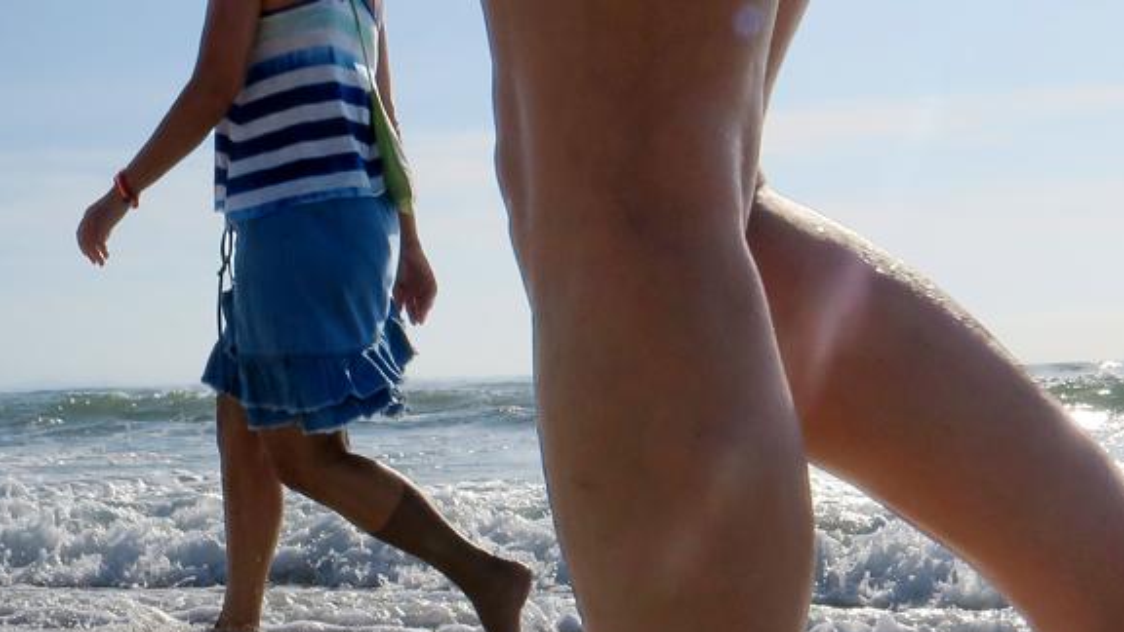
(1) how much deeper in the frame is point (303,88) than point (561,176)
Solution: 1.95 meters.
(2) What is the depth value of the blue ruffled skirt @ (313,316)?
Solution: 4.02 meters.
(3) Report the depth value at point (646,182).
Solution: 2.01 meters.
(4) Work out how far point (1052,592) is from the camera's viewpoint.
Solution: 2.07 meters.
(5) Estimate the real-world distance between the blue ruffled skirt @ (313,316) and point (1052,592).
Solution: 2.07 meters.
